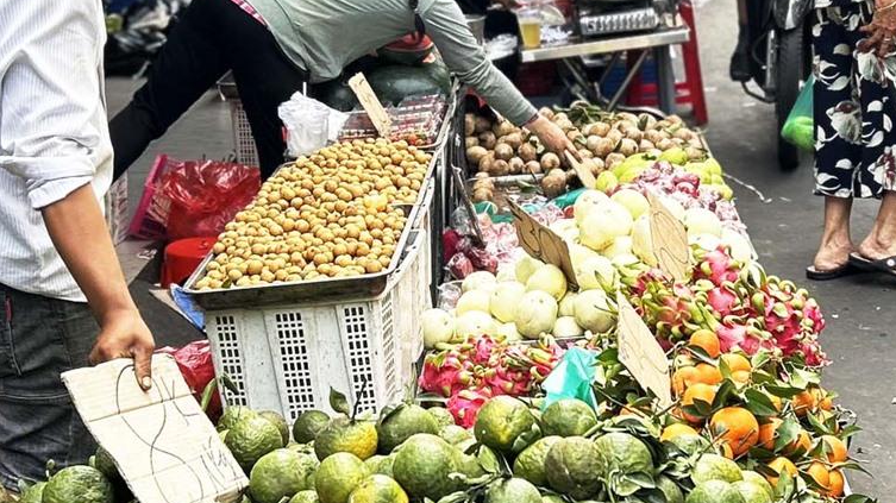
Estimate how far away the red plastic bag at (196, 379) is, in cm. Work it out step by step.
Opposite edges: (176, 346), (217, 420)
Real span ≈ 23.5 cm
Span in pixels = √((217 - 176)² + (420 - 346)²) = 85 px
Focal length ≈ 1600 px
Distance from the camera = focal length · real span / span in pixels = 1600 · 23.5 / 85 = 442.4 cm
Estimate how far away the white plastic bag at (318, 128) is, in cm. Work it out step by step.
Opposite edges: (277, 114), (350, 114)
Real span ≈ 25.7 cm
Span in pixels = 350 - 277 = 73 px
Distance from the camera = focal length · real span / span in pixels = 1600 · 25.7 / 73 = 563.3 cm
